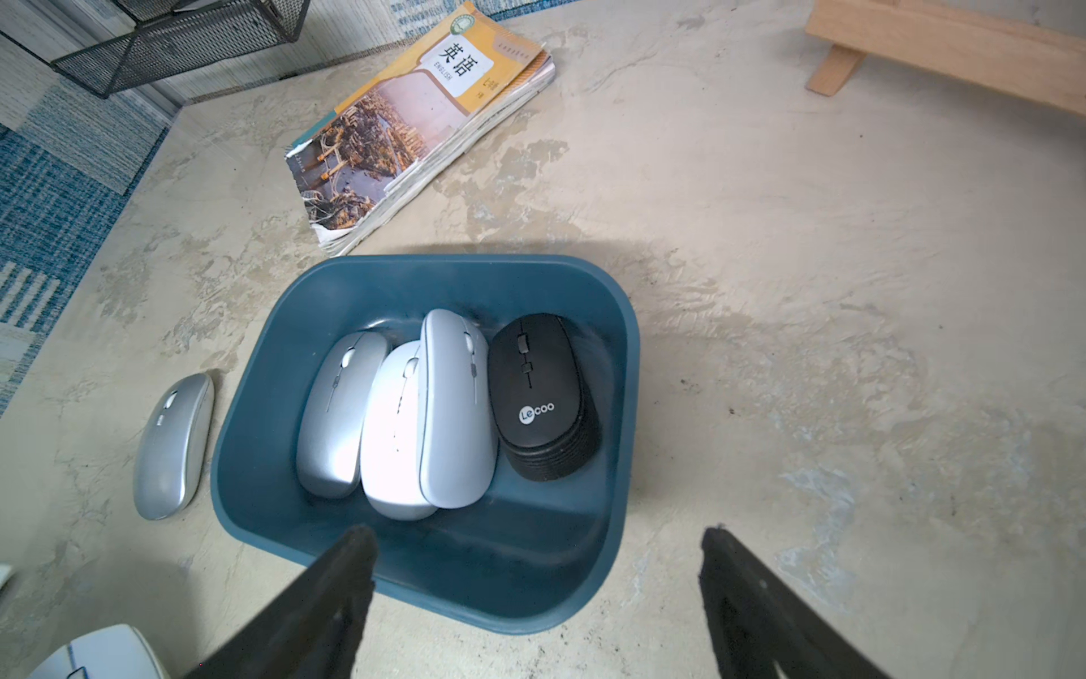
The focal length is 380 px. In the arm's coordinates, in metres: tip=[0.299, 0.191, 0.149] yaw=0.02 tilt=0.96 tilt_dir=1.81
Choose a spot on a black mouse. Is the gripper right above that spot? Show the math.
Black mouse: pixel (537, 394)
Going straight down, the gripper lands at: (609, 548)
Offset right in the image ≈ -0.031 m
Offset up in the image ≈ 0.073 m
Image right, in the arm's axes = (cos(yaw), sin(yaw)) = (cos(0.02), sin(0.02)) = (1.000, 0.020)
Image up, in the arm's axes = (-sin(yaw), cos(yaw)) = (-0.020, 1.000)
Move = offset right · image right + offset up · image up = -0.031 · (1.000, 0.020) + 0.073 · (-0.020, 1.000) = (-0.032, 0.072) m
Goal = tip + move = (0.299, 0.191) + (-0.032, 0.072) = (0.267, 0.263) m
Length of the move = √((-0.032)² + 0.072²) = 0.079 m
Lined up (within 0.02 m)? 0.079 ≥ 0.02, so no
